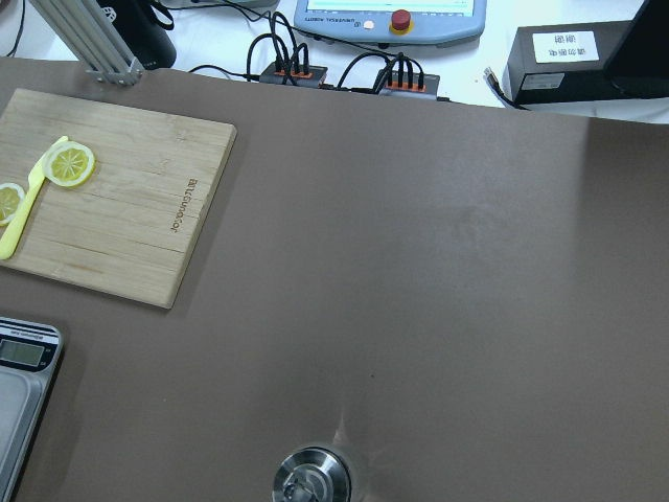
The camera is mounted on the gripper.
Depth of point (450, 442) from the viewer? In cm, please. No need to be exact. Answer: Depth: 47 cm.
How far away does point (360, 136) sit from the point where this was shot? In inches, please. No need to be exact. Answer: That's 24 in.
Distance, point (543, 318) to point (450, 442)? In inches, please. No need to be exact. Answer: Straight line: 6 in.
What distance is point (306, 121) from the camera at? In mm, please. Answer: 613 mm or so.
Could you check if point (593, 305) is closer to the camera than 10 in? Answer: No.
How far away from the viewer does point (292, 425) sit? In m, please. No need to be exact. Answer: Close to 0.49 m.
